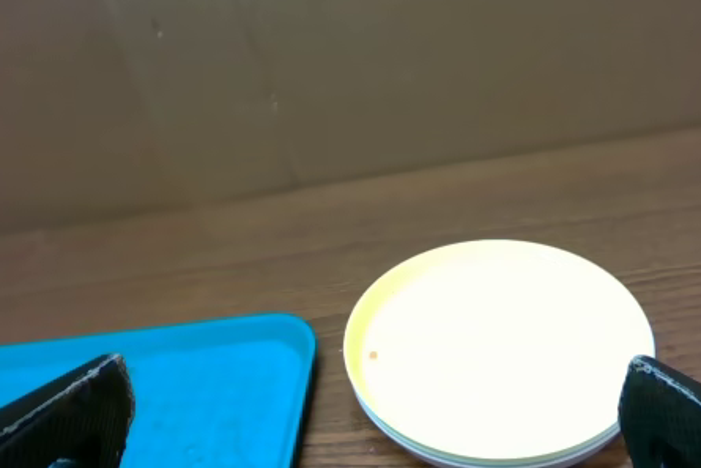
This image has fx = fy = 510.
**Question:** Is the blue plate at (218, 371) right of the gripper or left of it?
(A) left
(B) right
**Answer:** A

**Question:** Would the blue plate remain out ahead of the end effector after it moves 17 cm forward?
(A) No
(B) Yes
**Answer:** B

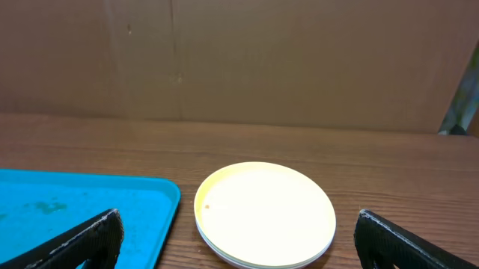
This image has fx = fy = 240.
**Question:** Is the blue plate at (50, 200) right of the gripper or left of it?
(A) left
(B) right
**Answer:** A

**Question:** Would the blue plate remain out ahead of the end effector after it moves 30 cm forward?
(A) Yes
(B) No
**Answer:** B

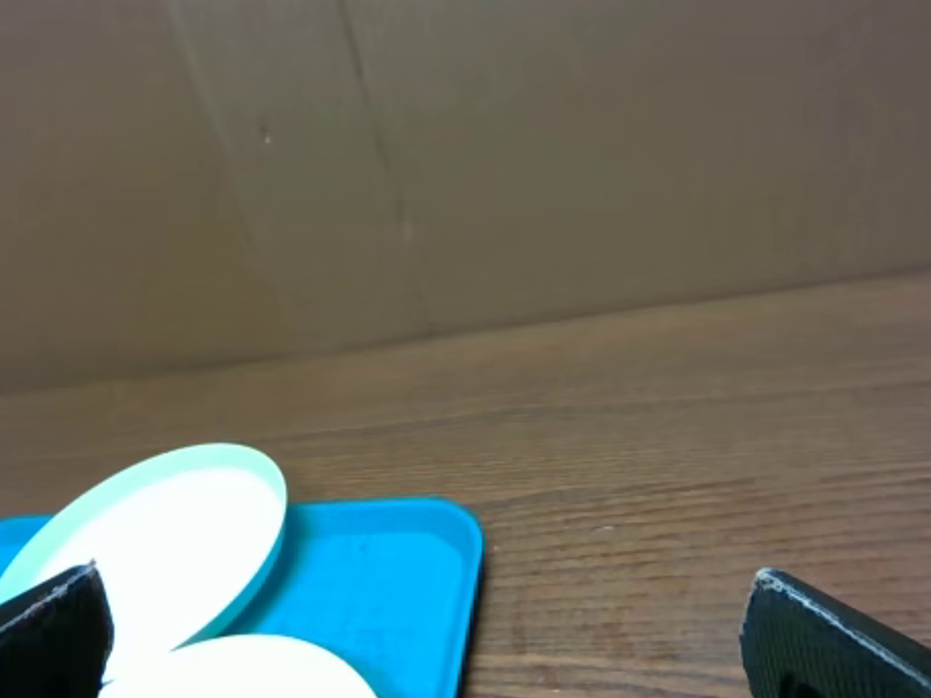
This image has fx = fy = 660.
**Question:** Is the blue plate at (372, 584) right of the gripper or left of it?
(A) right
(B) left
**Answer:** B

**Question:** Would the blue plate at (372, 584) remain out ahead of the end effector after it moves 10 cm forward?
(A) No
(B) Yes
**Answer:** B

